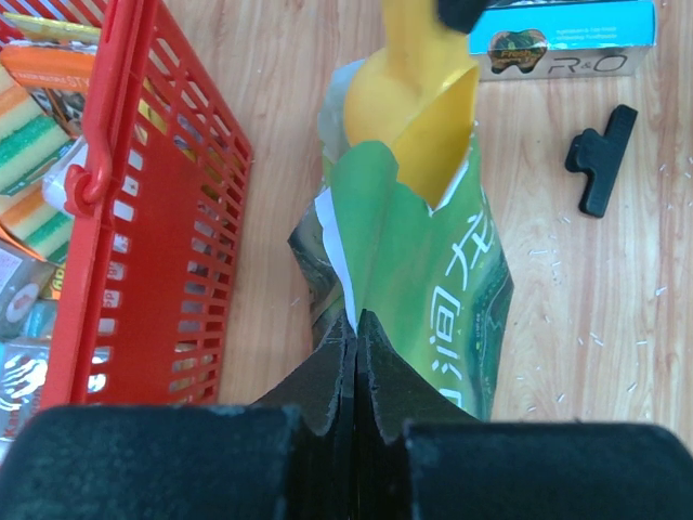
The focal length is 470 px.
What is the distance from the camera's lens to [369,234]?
0.488 feet

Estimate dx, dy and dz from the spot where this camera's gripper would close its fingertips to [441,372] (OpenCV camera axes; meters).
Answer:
(0.040, 0.032, 0.061)

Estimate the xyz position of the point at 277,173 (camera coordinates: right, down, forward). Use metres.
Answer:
(-0.068, -0.085, 0.468)

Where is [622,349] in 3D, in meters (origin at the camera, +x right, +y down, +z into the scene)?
(0.231, 0.075, 0.383)

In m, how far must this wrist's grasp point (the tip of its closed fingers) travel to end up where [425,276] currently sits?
0.052

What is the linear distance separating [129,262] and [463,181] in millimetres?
194

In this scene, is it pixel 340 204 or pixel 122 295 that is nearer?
pixel 340 204

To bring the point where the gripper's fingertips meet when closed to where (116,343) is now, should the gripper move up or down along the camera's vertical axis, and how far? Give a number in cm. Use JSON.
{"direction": "down", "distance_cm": 2.9}

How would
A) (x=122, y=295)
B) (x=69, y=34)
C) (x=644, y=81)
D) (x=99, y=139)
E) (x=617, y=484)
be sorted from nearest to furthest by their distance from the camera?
(x=617, y=484), (x=99, y=139), (x=122, y=295), (x=69, y=34), (x=644, y=81)

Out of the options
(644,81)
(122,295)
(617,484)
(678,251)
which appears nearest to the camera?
(617,484)

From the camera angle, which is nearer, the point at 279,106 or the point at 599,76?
the point at 599,76

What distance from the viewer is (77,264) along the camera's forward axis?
0.225 metres

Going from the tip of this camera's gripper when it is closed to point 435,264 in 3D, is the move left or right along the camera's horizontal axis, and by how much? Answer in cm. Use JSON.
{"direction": "right", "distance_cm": 3.5}

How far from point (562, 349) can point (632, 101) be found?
0.231 metres

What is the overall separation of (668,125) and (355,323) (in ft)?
1.359

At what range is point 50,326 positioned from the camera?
1.344 feet

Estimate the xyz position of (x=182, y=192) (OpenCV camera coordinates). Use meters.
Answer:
(-0.114, -0.047, 0.330)

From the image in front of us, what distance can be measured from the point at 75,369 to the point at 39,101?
24.8 cm

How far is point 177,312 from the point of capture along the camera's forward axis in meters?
0.341

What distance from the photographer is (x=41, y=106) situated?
1.207 feet

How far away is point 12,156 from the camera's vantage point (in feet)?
1.125

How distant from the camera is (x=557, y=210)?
410 millimetres

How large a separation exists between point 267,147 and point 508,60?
0.239 m

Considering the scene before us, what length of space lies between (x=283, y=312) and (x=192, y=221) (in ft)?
0.445

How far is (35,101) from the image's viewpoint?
1.197ft

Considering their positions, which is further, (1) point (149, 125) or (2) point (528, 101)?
(2) point (528, 101)

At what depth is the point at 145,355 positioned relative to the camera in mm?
303
